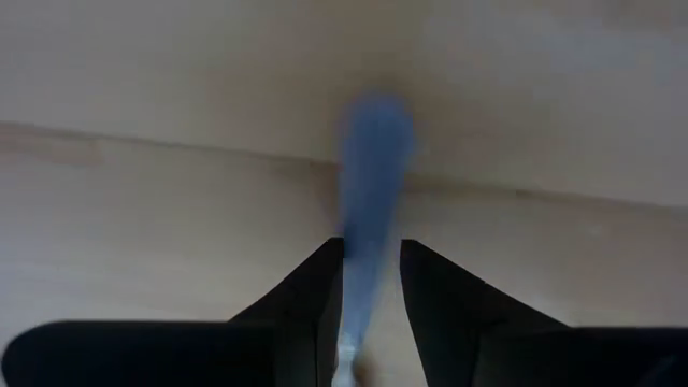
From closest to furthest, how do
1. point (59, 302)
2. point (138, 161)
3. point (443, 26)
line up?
point (443, 26)
point (138, 161)
point (59, 302)

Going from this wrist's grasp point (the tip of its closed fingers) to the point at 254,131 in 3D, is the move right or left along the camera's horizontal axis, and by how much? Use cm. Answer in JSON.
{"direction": "left", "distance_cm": 3.7}

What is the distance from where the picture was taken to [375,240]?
4.64 inches

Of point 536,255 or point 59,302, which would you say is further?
point 59,302

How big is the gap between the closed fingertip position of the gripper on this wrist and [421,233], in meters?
0.018

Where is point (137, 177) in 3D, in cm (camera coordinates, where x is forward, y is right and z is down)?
(11.1, -6.7, -0.6)

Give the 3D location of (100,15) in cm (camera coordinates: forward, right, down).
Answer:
(8.8, -6.3, -4.6)

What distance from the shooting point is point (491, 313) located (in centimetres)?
6.2

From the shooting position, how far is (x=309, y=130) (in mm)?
101

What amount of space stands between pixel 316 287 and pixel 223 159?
5.6 cm

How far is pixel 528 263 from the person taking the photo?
12.1cm

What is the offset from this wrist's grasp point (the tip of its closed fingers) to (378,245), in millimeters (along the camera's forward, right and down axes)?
(9, 1, -2)

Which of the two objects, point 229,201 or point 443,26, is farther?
point 229,201

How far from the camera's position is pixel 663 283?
12.2 centimetres

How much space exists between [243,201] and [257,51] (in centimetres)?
4.7

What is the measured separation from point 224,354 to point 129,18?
9.2cm

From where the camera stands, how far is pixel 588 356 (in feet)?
0.119

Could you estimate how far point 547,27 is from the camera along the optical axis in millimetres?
85

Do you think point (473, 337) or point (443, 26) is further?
point (443, 26)

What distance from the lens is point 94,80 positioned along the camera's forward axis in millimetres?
96

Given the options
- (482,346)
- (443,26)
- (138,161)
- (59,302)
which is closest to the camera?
(482,346)

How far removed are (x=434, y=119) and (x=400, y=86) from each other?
0.014 metres

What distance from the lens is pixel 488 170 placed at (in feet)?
0.342

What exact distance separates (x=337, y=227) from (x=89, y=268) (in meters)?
0.097

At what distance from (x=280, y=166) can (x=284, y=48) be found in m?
0.034

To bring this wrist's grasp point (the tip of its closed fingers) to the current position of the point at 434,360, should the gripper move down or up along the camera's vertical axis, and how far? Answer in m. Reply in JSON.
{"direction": "down", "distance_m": 0.018}

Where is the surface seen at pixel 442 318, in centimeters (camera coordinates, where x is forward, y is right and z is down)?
(7.3, 2.0, 2.6)
